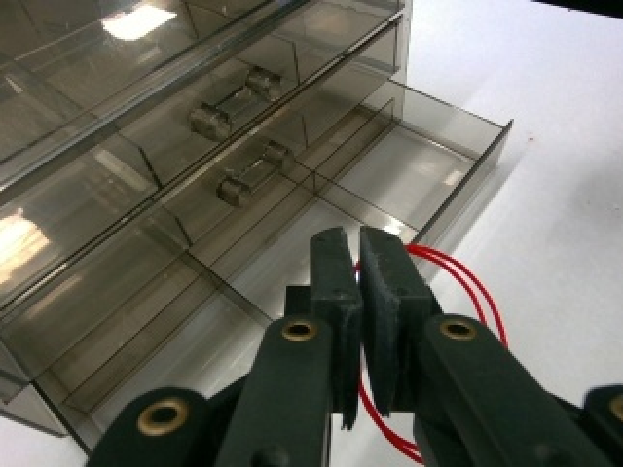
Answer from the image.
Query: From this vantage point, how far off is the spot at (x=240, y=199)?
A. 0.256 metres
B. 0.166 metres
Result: B. 0.166 metres
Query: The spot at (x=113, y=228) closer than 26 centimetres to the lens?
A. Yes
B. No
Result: A. Yes
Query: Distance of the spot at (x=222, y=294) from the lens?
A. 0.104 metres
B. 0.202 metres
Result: B. 0.202 metres
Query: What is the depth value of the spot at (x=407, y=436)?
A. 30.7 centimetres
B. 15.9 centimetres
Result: B. 15.9 centimetres
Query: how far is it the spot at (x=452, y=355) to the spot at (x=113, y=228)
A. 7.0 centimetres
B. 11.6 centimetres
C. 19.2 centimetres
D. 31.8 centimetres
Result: B. 11.6 centimetres
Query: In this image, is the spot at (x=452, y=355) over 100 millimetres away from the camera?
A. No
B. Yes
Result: A. No
